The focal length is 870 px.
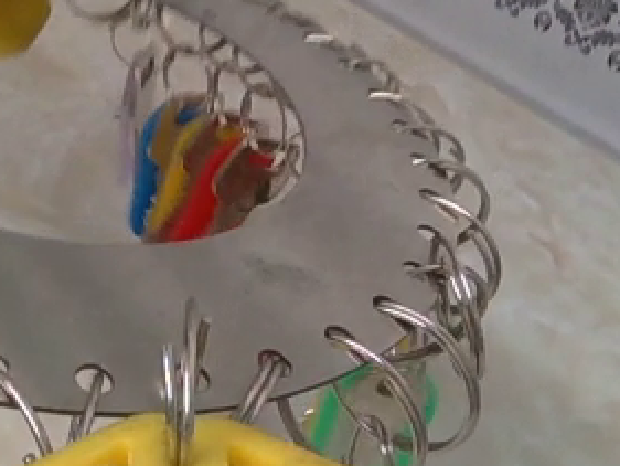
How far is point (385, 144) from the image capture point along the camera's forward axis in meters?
0.17

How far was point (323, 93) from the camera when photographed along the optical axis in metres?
0.17

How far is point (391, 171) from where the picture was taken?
159 millimetres

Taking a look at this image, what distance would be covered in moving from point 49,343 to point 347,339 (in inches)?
1.58

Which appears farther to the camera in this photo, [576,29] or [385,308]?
[576,29]

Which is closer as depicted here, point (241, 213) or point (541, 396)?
point (241, 213)

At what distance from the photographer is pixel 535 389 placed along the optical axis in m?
0.42

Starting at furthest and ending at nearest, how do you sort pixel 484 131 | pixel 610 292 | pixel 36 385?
1. pixel 484 131
2. pixel 610 292
3. pixel 36 385

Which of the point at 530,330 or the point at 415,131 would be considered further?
the point at 530,330

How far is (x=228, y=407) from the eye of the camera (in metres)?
0.11

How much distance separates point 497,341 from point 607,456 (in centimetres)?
6.8

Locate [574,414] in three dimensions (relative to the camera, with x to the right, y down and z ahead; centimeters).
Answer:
(11.6, 7.9, 41.9)

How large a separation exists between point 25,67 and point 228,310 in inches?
18.52

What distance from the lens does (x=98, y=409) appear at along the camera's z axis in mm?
98

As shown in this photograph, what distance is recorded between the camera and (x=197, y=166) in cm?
16.3

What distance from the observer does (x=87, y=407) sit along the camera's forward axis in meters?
0.10

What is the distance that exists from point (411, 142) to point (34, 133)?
37.0cm

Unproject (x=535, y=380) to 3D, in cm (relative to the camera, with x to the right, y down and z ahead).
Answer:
(10.2, 6.7, 42.9)

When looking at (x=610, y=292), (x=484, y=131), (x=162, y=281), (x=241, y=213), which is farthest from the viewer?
(x=484, y=131)

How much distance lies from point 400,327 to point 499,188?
428mm

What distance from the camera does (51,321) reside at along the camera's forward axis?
0.10m

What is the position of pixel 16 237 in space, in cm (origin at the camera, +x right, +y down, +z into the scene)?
(-3.9, 0.1, 11.3)
